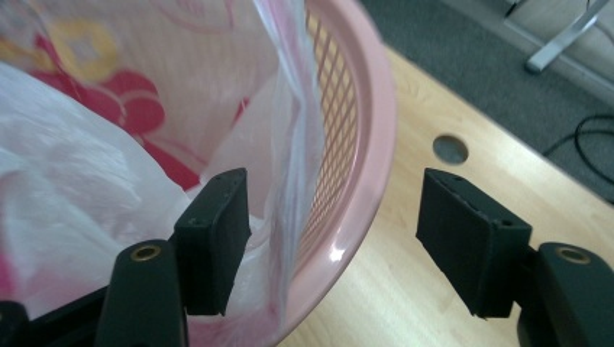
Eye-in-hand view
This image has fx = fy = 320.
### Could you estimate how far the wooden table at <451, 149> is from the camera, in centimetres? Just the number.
43.7

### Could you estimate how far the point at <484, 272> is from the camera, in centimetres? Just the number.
7.1

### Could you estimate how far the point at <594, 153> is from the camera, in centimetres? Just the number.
116.5

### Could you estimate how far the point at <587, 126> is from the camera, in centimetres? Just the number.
121.8

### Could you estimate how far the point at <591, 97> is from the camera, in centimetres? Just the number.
128.4

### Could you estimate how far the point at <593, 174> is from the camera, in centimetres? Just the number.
112.8

